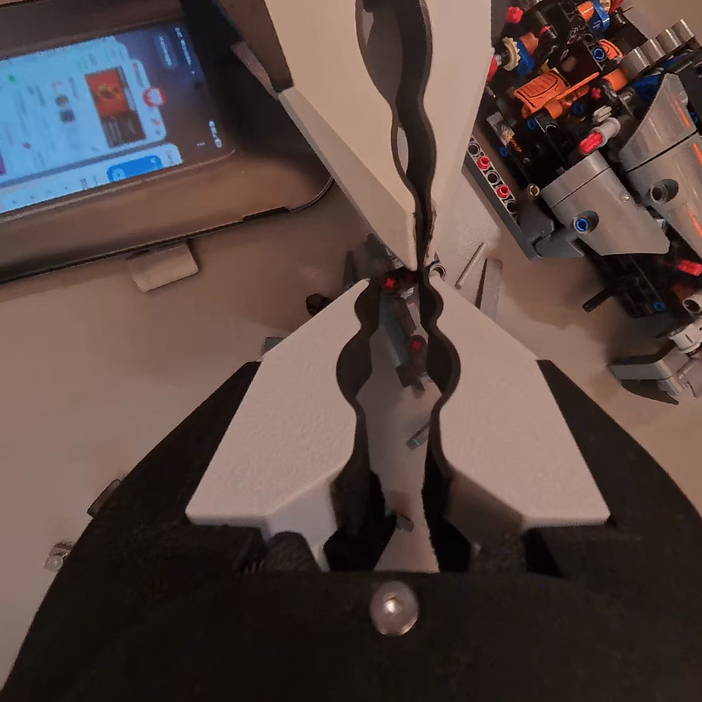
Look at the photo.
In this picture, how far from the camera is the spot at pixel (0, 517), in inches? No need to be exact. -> 7in from the camera.
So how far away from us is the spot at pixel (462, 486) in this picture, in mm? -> 69mm, roughly.
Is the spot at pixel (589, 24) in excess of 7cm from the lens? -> yes
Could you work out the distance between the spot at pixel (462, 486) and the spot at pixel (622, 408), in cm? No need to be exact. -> Straight line: 16cm.
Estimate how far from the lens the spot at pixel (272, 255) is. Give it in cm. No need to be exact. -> Roughly 18cm.
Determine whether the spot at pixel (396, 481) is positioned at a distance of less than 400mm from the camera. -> yes
